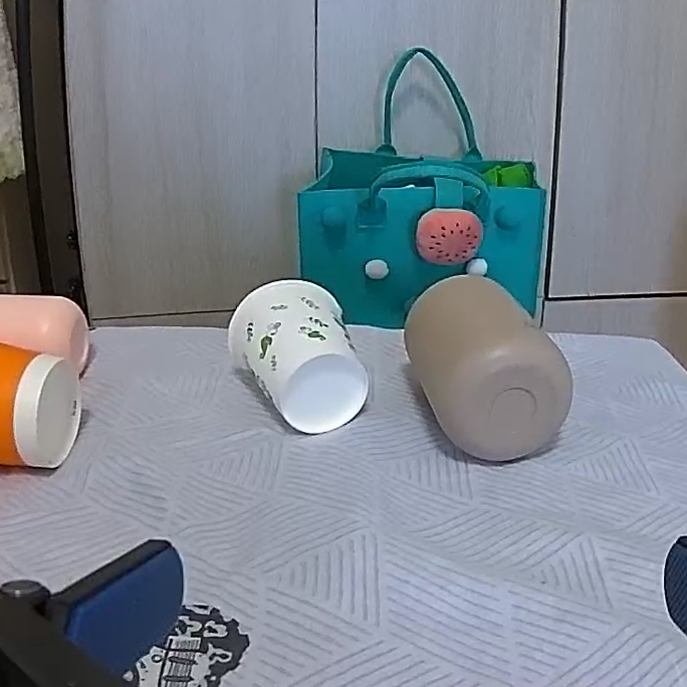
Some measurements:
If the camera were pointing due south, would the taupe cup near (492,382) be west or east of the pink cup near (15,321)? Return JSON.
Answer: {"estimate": "west"}
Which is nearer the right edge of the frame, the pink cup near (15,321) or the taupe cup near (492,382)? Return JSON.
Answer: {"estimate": "the taupe cup"}
